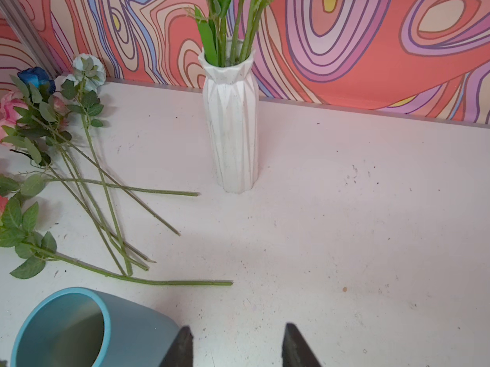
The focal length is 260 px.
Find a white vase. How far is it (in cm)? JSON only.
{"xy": [231, 89], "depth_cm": 34.4}
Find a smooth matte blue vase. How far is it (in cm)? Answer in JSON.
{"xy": [80, 320], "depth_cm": 24.8}
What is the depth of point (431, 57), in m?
0.518
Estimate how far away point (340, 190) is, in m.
0.497
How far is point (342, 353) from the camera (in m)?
0.362
